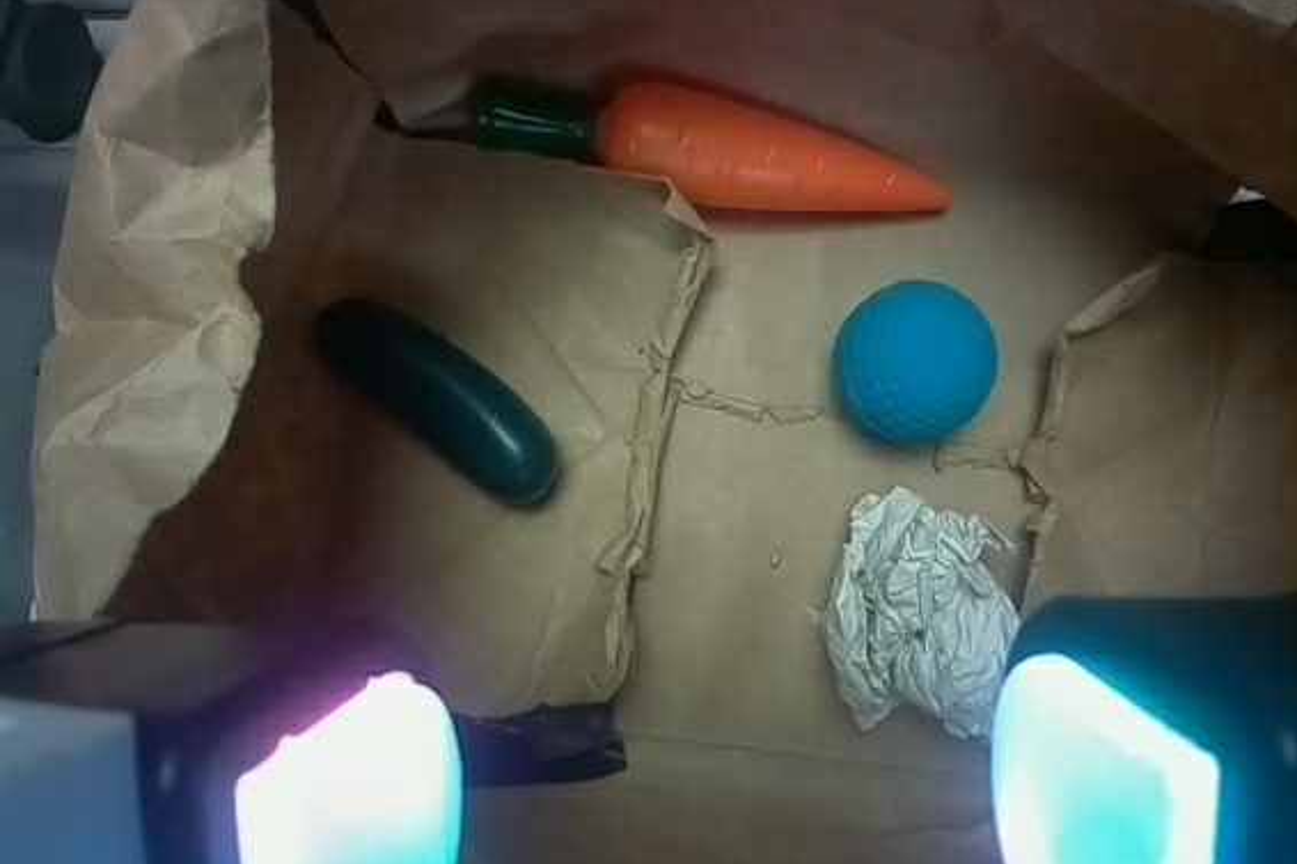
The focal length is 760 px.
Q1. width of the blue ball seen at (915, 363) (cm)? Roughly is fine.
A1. Best guess: 4 cm.

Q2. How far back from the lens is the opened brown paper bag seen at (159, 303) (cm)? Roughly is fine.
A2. Approximately 10 cm.

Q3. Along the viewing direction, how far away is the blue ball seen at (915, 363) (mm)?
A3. The depth is 174 mm.

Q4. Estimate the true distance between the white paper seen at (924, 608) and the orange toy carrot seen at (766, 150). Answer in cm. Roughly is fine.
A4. roughly 12 cm

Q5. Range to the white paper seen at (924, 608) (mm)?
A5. Somewhere near 168 mm.

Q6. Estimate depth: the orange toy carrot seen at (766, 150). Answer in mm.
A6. It's 193 mm away.

